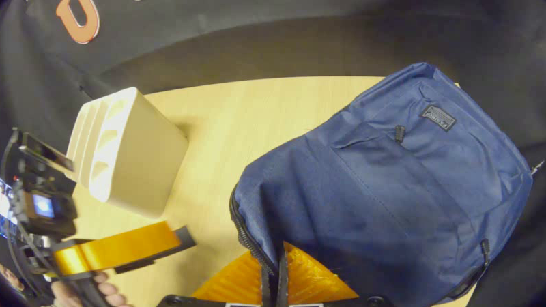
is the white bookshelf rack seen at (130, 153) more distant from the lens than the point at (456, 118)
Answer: yes
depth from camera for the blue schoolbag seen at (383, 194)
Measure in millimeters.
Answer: 198 mm
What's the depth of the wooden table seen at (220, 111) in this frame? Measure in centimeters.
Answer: 47 cm
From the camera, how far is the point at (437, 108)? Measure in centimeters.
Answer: 22 cm
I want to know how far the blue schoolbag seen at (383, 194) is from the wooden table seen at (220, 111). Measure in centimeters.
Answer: 39 cm
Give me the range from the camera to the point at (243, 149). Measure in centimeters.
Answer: 40 cm
